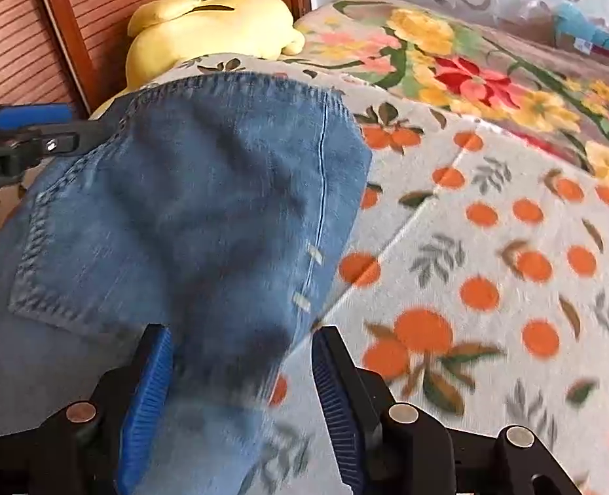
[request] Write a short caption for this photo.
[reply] A robot gripper reaches toward a piece of blue denim clothing on fruit-patterned fabric.
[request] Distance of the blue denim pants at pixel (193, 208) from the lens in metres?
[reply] Looking through the camera, the blue denim pants at pixel (193, 208) are about 0.157 m away.
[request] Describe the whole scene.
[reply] A blue denim garment lies on pale fabric printed with orange fruit and leaves, with black and blue gripper fingers in front of it and another gripper holding it at the left. Behind it are a yellow plush-looking item and a colorful floral fabric. Reddish-brown slatted wood is visible at the top left.
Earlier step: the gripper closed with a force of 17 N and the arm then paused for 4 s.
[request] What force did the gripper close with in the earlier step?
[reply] The gripper closed with a force of 17 N.
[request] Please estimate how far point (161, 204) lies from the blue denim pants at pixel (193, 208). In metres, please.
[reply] The straight-line distance between point (161, 204) and the blue denim pants at pixel (193, 208) is 0.015 m.
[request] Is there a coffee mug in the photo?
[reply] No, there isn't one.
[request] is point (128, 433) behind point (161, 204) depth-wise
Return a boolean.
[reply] false
